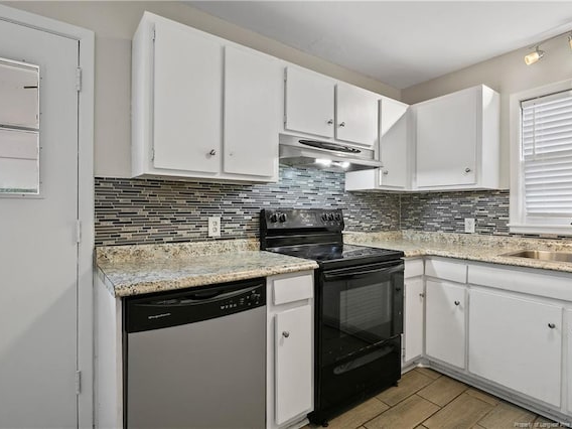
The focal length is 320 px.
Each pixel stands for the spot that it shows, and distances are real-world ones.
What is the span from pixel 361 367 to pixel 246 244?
107 cm

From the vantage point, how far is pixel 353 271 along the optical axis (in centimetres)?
192

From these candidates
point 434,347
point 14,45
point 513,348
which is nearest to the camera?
point 14,45

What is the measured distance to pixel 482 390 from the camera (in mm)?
2069

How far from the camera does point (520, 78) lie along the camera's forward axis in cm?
242

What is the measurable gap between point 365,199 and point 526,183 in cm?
126

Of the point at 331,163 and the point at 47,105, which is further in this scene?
the point at 331,163

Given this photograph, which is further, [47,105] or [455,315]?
[455,315]

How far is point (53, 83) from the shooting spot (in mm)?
1652

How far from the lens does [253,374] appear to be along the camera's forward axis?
1.54m

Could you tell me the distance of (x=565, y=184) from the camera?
7.29 feet

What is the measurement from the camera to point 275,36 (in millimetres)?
2326

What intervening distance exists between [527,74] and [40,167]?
10.6 feet

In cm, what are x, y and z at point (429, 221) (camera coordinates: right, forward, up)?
(137, 303, -6)

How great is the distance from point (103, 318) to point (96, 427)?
2.17 feet

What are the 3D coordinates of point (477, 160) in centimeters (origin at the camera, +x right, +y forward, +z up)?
(145, 238, 41)

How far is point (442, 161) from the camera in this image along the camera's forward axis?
2607mm

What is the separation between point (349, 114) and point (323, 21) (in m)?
0.63

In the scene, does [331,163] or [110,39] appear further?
[331,163]

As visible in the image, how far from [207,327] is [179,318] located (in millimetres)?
133

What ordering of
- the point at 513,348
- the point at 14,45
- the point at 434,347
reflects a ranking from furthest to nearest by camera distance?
the point at 434,347 > the point at 513,348 > the point at 14,45

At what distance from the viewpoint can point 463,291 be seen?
2128mm

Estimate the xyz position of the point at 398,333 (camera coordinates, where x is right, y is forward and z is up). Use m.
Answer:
(0.77, 2.17, -0.81)
